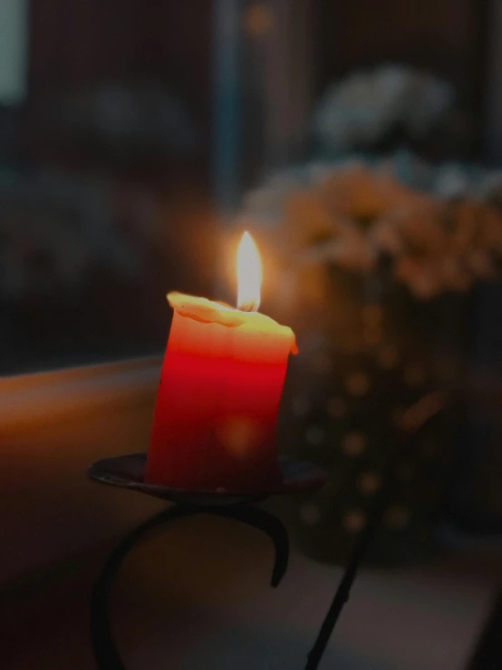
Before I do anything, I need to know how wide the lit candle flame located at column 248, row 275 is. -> 0.9 cm, roughly.
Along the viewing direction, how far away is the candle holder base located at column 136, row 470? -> Looks like 45.1 cm.
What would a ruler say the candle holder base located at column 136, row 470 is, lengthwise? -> Approximately 8.5 cm.
